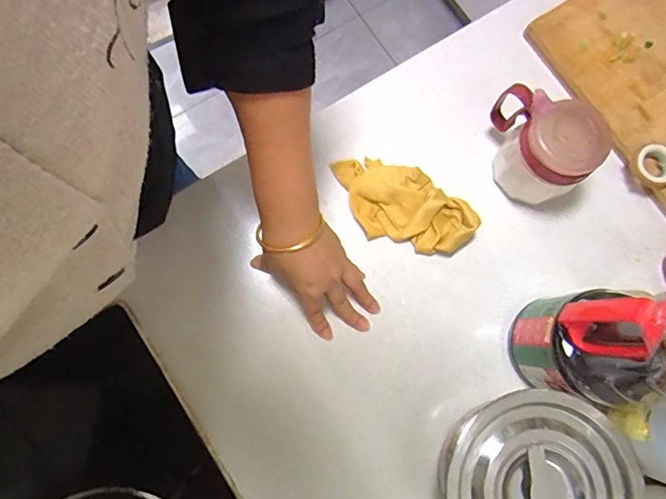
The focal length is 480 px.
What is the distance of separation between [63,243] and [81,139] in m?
0.05

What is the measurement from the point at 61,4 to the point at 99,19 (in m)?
0.01

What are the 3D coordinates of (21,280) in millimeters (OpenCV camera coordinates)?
(-128, 13, 197)

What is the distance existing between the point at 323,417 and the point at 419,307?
0.15m

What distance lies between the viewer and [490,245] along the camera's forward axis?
1.796ft

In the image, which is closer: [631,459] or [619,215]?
[631,459]

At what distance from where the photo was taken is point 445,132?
562mm

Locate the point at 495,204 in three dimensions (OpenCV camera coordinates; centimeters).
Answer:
(18.8, -5.2, 55.6)

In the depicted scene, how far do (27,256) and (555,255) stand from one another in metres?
0.52

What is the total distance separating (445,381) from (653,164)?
0.35 meters

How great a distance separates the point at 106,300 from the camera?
1.132ft

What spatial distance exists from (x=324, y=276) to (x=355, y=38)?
1.27 m

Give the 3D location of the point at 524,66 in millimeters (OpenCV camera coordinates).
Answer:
(236, -226, 593)

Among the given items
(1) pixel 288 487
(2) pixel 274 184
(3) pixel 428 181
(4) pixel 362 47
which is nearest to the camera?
(2) pixel 274 184

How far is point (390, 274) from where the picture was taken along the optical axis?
528 millimetres

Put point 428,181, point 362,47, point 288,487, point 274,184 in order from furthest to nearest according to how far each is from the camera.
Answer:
point 362,47 > point 428,181 > point 288,487 > point 274,184

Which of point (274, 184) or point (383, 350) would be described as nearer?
point (274, 184)

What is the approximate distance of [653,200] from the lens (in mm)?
570

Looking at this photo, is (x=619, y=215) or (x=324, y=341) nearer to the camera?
(x=324, y=341)

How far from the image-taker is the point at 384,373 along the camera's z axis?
1.692ft

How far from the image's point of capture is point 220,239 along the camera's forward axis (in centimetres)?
51.5

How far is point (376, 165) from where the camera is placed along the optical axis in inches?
21.11

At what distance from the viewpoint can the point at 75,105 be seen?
0.601 feet
